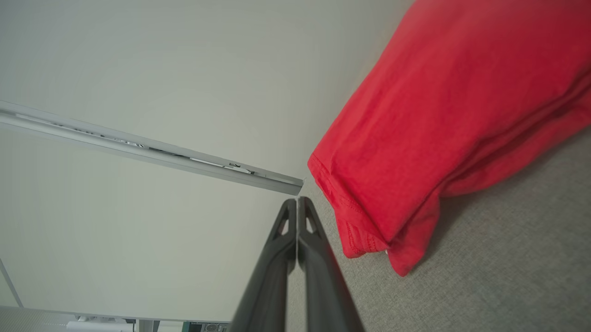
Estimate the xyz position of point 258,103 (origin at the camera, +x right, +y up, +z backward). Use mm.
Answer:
(-103, 229, -652)

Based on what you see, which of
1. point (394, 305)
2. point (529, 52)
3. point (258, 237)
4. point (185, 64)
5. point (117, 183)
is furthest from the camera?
point (258, 237)

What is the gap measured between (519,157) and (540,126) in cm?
1.8

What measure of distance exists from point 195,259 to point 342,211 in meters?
0.956

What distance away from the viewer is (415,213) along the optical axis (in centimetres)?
16.0

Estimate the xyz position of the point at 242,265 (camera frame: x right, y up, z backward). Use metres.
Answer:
(-0.238, -0.376, -1.036)

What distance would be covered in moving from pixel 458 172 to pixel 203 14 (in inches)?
24.63

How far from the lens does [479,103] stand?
0.393 ft

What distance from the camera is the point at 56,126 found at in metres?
0.590

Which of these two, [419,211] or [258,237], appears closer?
[419,211]

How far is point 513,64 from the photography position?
11.1cm

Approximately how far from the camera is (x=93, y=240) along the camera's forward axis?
0.834 meters

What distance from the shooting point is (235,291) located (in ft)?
3.733

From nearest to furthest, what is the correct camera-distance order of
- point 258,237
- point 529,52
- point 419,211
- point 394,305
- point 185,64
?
point 529,52
point 419,211
point 394,305
point 185,64
point 258,237

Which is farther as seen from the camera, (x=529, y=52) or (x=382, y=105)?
(x=382, y=105)

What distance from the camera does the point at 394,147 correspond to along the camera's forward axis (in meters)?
0.167

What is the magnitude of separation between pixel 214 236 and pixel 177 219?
15.3 cm

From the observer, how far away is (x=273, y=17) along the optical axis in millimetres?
538

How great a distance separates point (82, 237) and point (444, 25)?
1.157 metres

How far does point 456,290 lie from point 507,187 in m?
0.074

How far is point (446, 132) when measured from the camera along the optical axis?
13.2 cm

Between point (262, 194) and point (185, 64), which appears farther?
point (262, 194)

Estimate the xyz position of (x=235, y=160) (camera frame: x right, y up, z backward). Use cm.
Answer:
(-19.5, 7.6, -75.0)
